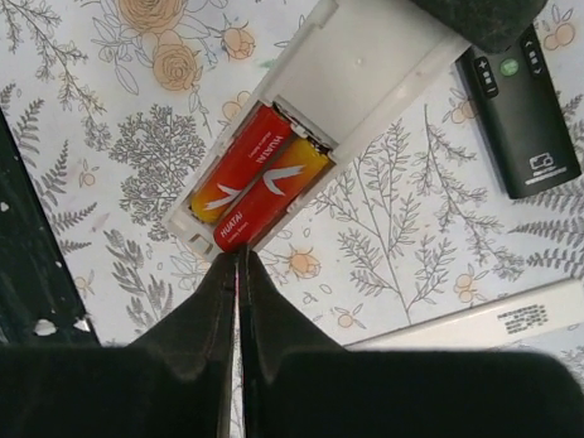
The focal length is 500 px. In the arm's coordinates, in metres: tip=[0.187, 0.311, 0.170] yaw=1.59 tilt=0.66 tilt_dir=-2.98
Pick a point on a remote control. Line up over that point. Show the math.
Remote control: at (368, 54)
Going straight down, the gripper lands at: (269, 172)
Error right in the picture ≈ 0.031 m
Error up in the picture ≈ 0.057 m
Picture right, in the arm's axes = (cos(yaw), sin(yaw)) = (cos(1.59), sin(1.59)) = (-0.019, 1.000)
Picture up, in the arm's axes = (-sin(yaw), cos(yaw)) = (-1.000, -0.019)
Move = error right · picture right + error up · picture up = 0.031 · (-0.019, 1.000) + 0.057 · (-1.000, -0.019) = (-0.058, 0.030) m
Target = tip + move = (0.187, 0.311) + (-0.058, 0.030) = (0.129, 0.341) m
Length of the move = √((-0.058)² + 0.030²) = 0.065 m
Already lined up (within 0.02 m)? 0.065 ≥ 0.02, so no
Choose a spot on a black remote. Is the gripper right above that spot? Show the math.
Black remote: at (520, 110)
Going straight down, the gripper lands at: (269, 172)
Error right in the picture ≈ 0.134 m
Error up in the picture ≈ 0.039 m
Picture right, in the arm's axes = (cos(yaw), sin(yaw)) = (cos(1.59), sin(1.59)) = (-0.019, 1.000)
Picture up, in the arm's axes = (-sin(yaw), cos(yaw)) = (-1.000, -0.019)
Move = error right · picture right + error up · picture up = 0.134 · (-0.019, 1.000) + 0.039 · (-1.000, -0.019) = (-0.042, 0.133) m
Target = tip + move = (0.187, 0.311) + (-0.042, 0.133) = (0.145, 0.444) m
Length of the move = √((-0.042)² + 0.133²) = 0.139 m
Lined up (within 0.02 m)? 0.139 ≥ 0.02, so no
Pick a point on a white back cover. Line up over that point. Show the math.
White back cover: at (482, 325)
Going straight down, the gripper lands at: (269, 172)
Error right in the picture ≈ 0.133 m
Error up in the picture ≈ -0.093 m
Picture right, in the arm's axes = (cos(yaw), sin(yaw)) = (cos(1.59), sin(1.59)) = (-0.019, 1.000)
Picture up, in the arm's axes = (-sin(yaw), cos(yaw)) = (-1.000, -0.019)
Move = error right · picture right + error up · picture up = 0.133 · (-0.019, 1.000) + (-0.093) · (-1.000, -0.019) = (0.090, 0.135) m
Target = tip + move = (0.187, 0.311) + (0.090, 0.135) = (0.277, 0.446) m
Length of the move = √(0.090² + 0.135²) = 0.162 m
Already lined up (within 0.02 m)? 0.162 ≥ 0.02, so no
